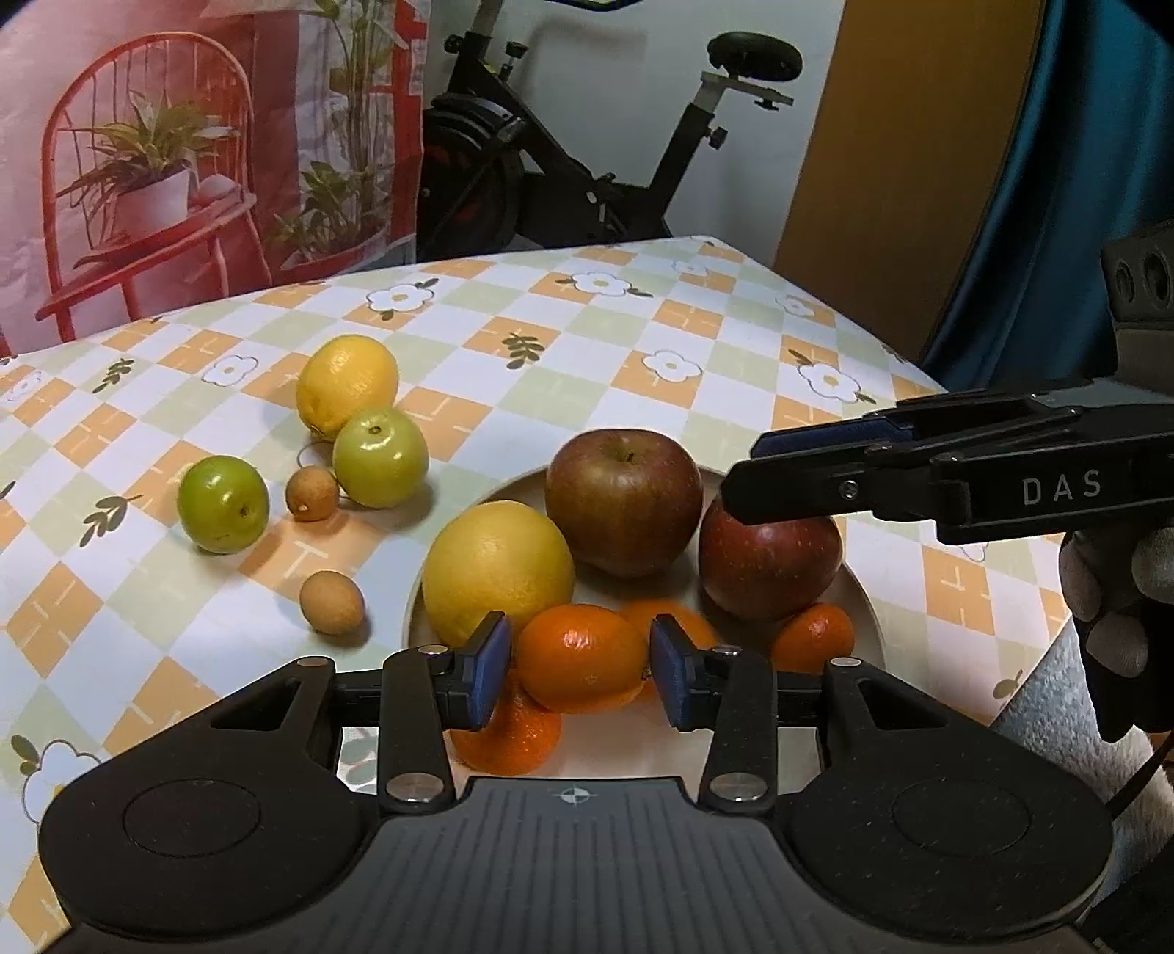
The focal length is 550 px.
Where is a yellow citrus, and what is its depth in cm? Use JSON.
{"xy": [497, 563], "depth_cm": 17.9}
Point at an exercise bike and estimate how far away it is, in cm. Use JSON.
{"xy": [557, 147], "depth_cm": 109.7}
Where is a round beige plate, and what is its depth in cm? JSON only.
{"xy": [863, 609], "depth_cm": 21.0}
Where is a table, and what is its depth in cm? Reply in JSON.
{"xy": [660, 344], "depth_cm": 40.5}
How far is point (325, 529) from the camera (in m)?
0.246
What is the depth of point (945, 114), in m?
0.535
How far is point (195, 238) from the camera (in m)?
0.672
